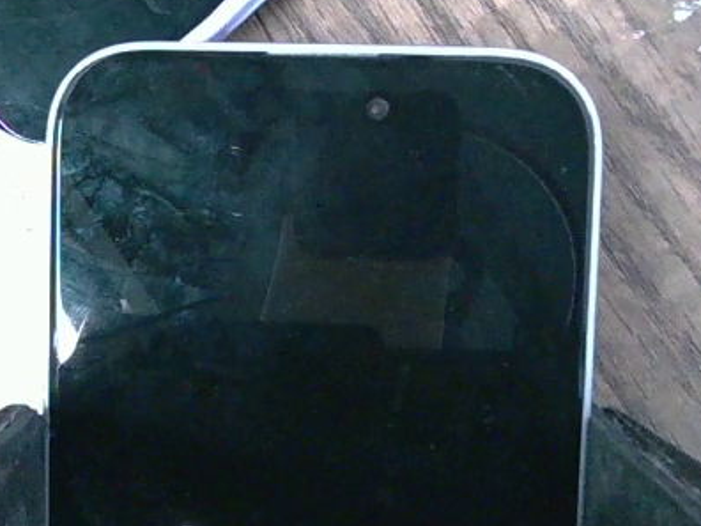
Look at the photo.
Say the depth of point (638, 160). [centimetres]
13.2 cm.
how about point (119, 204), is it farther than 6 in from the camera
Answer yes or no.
No.
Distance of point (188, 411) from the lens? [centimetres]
9.0 cm.
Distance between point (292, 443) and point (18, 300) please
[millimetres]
72 mm.
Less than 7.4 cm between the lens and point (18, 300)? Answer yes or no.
No.
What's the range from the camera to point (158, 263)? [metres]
0.089 m.
